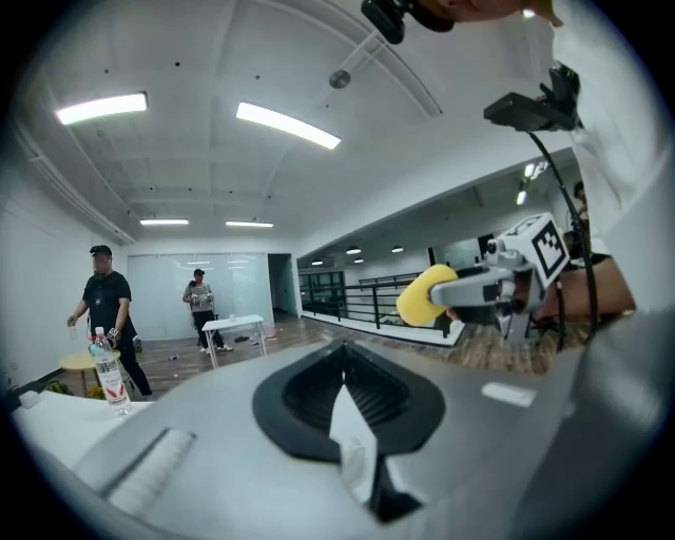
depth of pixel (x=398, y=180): 232 cm
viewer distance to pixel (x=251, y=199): 381 cm
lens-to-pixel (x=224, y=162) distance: 239 cm
